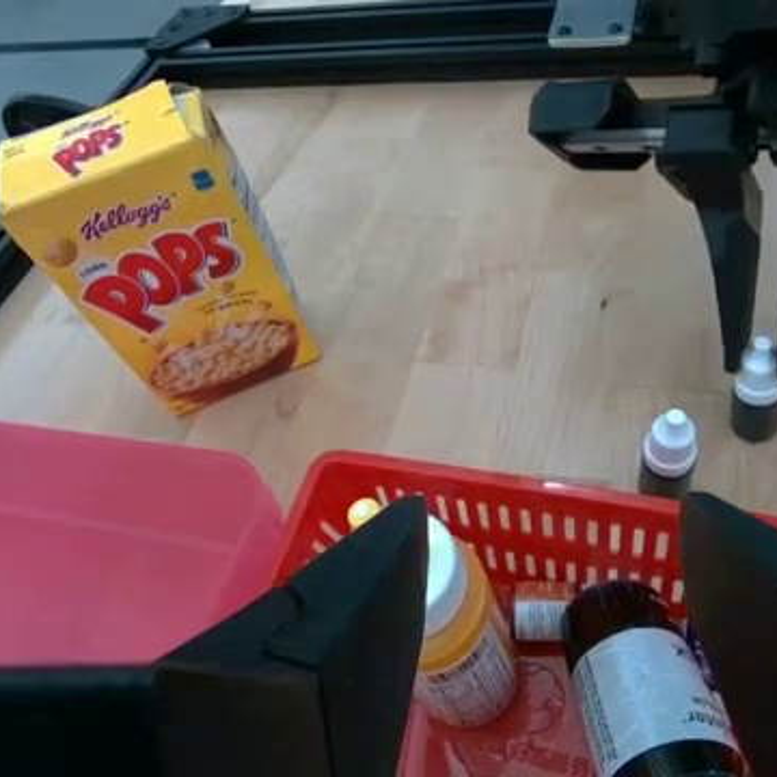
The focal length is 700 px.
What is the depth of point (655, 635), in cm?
18.9
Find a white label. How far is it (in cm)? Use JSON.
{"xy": [648, 702], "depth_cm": 17.2}
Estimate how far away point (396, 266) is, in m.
0.36
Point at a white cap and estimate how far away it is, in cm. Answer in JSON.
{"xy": [668, 445], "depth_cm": 22.9}
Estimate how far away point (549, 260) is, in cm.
34.2
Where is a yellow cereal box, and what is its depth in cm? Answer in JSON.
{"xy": [130, 214], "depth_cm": 23.9}
